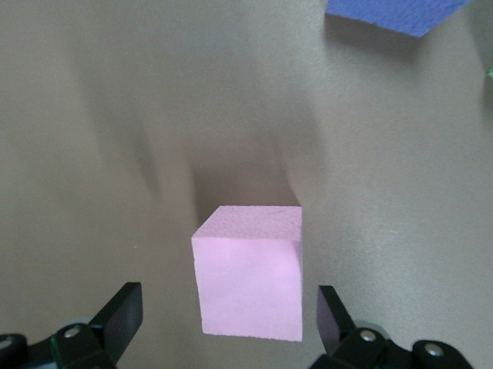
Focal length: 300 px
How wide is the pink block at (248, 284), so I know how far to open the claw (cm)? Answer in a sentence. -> Measured across, the pink block at (248, 284) comes to 5.9 centimetres.
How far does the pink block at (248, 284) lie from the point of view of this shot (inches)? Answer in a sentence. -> From the viewpoint of this photo, the pink block at (248, 284) is 6.5 inches away.
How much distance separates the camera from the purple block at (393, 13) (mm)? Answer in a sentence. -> The purple block at (393, 13) has a depth from the camera of 156 millimetres.
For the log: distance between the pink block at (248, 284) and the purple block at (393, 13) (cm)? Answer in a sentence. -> In the real scene, the pink block at (248, 284) and the purple block at (393, 13) are separated by 16.5 centimetres, point to point.
